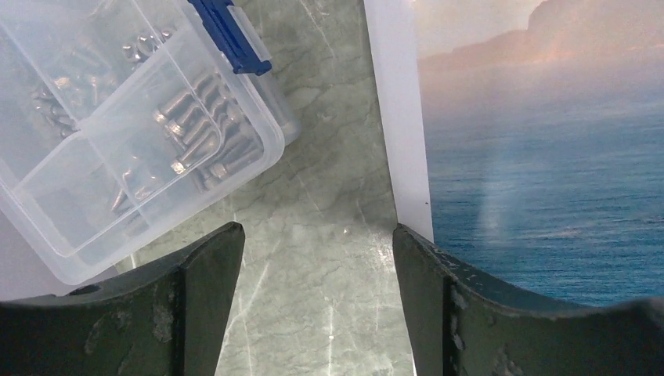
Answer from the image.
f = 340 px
I need to know which is nearer the camera, point column 605, row 252 or point column 201, row 66. Answer: Point column 201, row 66.
Determine the distance from point column 220, row 171 to point column 603, row 181. Answer: Approx. 142 mm.
For my depth test, please say which of point column 220, row 171 and point column 322, row 131 is the farther object. Answer: Point column 322, row 131.
